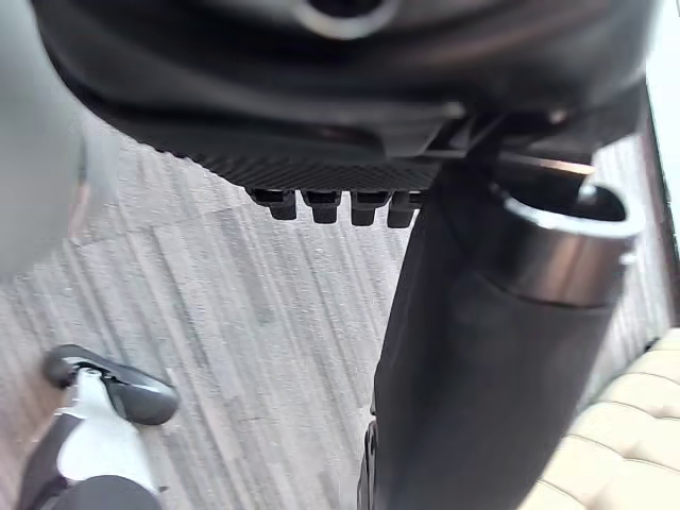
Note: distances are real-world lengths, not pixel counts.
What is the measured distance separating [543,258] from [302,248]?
0.628 m

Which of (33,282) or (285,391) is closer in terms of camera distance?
(33,282)

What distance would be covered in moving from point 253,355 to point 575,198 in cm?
63.4

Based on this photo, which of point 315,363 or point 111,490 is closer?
point 111,490

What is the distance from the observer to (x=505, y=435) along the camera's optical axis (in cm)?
5.5

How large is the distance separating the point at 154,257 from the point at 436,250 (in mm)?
606

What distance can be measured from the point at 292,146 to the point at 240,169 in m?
0.021

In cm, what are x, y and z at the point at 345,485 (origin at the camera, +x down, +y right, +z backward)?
(47.4, -1.8, -70.4)

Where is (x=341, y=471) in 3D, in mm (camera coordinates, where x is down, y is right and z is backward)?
(440, -27, -699)

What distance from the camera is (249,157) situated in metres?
0.060

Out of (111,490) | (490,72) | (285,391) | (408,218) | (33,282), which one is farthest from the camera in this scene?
(285,391)

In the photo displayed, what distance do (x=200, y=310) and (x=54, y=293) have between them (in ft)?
0.682

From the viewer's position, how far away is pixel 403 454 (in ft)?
0.214

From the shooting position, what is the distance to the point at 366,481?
0.093 m

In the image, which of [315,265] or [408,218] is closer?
[408,218]

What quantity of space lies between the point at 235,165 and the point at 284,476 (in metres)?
0.733

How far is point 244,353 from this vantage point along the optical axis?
60.7 centimetres

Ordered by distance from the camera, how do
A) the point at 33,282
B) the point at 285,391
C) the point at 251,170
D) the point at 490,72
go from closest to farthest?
the point at 490,72
the point at 251,170
the point at 33,282
the point at 285,391

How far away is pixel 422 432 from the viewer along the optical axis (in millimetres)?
60

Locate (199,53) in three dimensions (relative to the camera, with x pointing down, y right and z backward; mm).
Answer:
(-33, -23, -48)

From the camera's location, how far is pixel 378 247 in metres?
0.737

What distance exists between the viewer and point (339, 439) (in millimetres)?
696

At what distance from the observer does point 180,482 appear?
55.7cm
